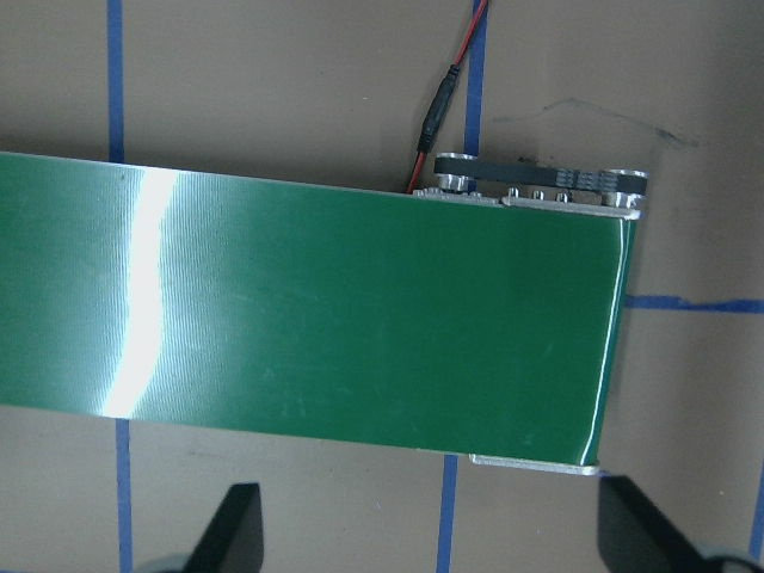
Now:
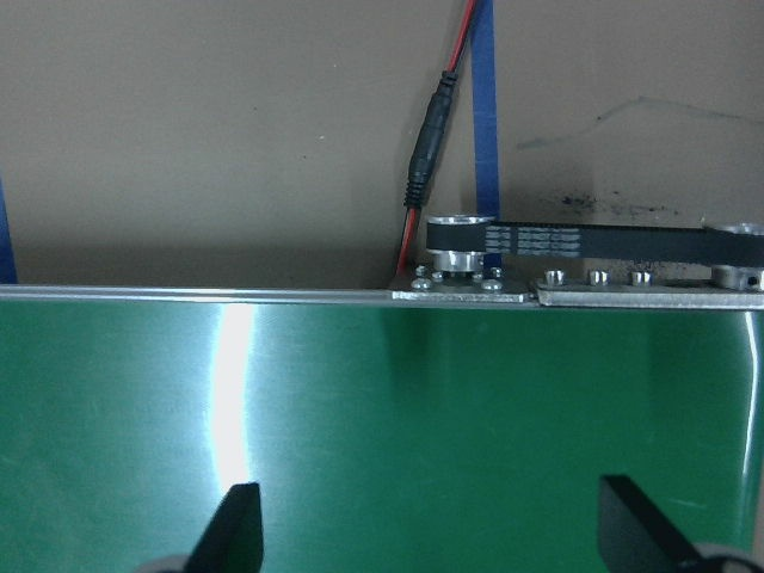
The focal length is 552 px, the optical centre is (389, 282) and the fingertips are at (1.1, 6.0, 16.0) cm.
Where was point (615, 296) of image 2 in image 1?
[548, 203]
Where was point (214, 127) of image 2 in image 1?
[290, 81]
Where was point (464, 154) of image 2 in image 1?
[458, 121]
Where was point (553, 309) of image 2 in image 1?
[512, 208]
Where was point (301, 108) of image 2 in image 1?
[353, 76]
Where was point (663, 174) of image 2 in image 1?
[580, 148]
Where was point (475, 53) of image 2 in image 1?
[472, 56]
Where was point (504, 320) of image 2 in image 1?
[481, 213]
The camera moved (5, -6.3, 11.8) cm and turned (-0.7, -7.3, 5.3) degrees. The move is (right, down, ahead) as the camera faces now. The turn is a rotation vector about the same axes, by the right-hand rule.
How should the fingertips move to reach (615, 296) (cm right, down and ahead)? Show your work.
In image 1: (548, 203)
Lens distortion: small
Corrected for the turn = (548, 203) rotated by (0.7, 7.3, -5.3) degrees = (619, 174)
Parallax in y = 174 - 296 = -122 px
Pixels from centre = 174 - 282 = -108 px
Depth = (focal length × move down - pixels from centre × move ahead) / parallax = (552 × (-6.3) - (-108) × 11.8) / (-122) = (-3477.6 - (-1274.4)) / (-122) = -2203.2 / (-122) = 18.1 cm
Right of the camera = (x - centre x) × depth / focal length = (615 - 389) × 18.1 / 552 = 7.4 cm
Down from the camera = (y - centre y) × depth / focal length = (296 - 282) × 18.1 / 552 = 0.5 cm
Offset = (right, down, depth) - fingertips = (7.4, 0.5, 18.1) - (1.1, 6.0, 16.0) = (6.3, -5.5, 2.1) cm
Between the fingers? no
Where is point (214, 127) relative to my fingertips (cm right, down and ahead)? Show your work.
In image 1: (290, 81)
Lens distortion: small
Corrected for the turn = (290, 81) rotated by (0.7, 7.3, -5.3) degrees = (343, 83)
Parallax in x = 343 - 214 = 129 px
Pixels from centre = 343 - 389 = -46 px
Depth = (focal length × move right - pixels from centre × move ahead) / parallax = (552 × 5 - (-46) × 11.8) / 129 = (2760 - (-542.8)) / 129 = 3302.8 / 129 = 25.6 cm
Right of the camera = (x - centre x) × depth / focal length = (214 - 389) × 25.6 / 552 = -8.1 cm
Down from the camera = (y - centre y) × depth / focal length = (127 - 282) × 25.6 / 552 = -7.2 cm
Offset = (right, down, depth) - fingertips = (-8.1, -7.2, 25.6) - (1.1, 6.0, 16.0) = (-9.2, -13.2, 9.6) cm
Between the fingers? no
